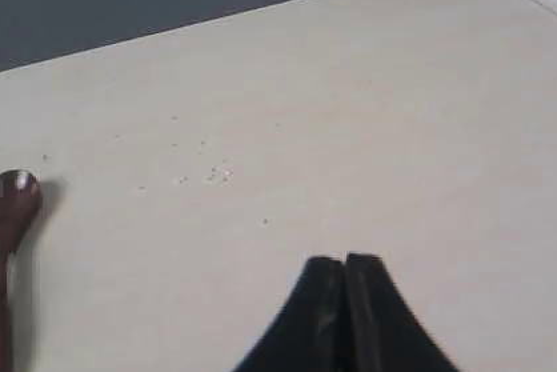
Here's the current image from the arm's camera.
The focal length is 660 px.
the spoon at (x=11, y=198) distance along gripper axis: 29.3 centimeters
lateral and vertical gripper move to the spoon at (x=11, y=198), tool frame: 21.8 centimeters to the left, then 12.4 centimeters down
